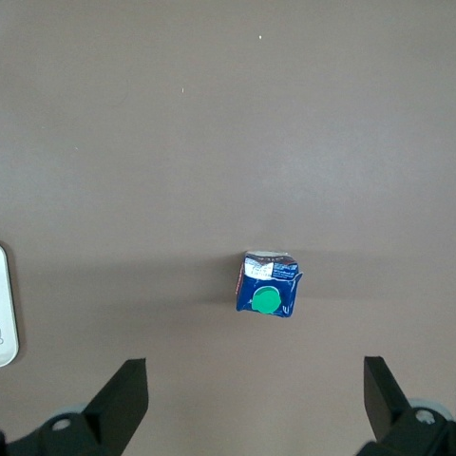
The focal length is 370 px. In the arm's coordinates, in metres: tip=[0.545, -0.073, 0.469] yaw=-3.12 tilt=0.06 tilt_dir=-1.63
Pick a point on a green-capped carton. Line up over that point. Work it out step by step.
Green-capped carton: at (268, 284)
Going straight down, the gripper lands at: (267, 268)
Offset right in the picture ≈ 0.001 m
Offset up in the picture ≈ -0.019 m
Picture right, in the arm's axes = (cos(yaw), sin(yaw)) = (cos(-3.12), sin(-3.12)) = (-1.000, -0.022)
Picture up, in the arm's axes = (-sin(yaw), cos(yaw)) = (0.022, -1.000)
Move = offset right × picture right + offset up × picture up = 0.001 × (-1.000, -0.022) + (-0.019) × (0.022, -1.000) = (-0.001, 0.019) m
New position = tip + move = (0.545, -0.073) + (-0.001, 0.019) = (0.544, -0.054) m
Length of the move = √((-0.001)² + 0.019²) = 0.019 m
Already lined up (within 0.02 m)? 0.019 < 0.02, so yes
